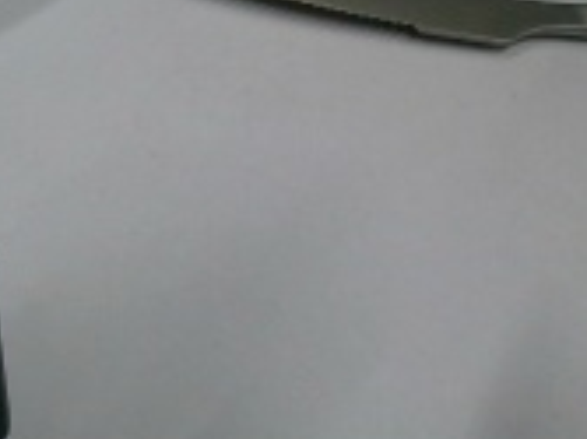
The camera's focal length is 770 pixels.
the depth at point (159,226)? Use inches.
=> 6.3 in
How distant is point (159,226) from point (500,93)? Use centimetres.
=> 9.8 cm
